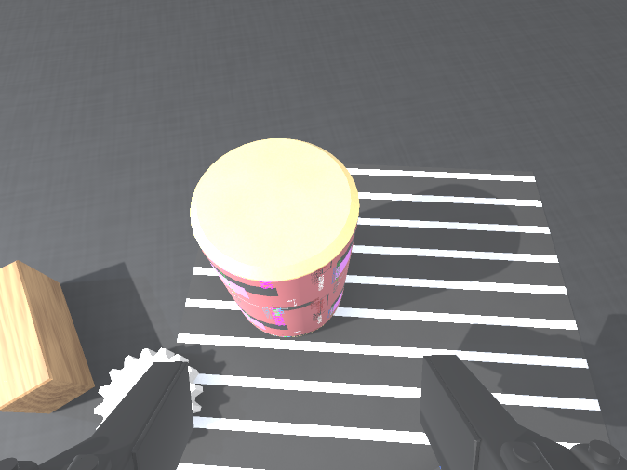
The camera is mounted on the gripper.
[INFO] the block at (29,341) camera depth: 19.2 centimetres
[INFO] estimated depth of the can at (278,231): 14.5 centimetres
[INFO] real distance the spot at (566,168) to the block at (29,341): 39.6 centimetres
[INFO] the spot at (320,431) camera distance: 20.7 centimetres
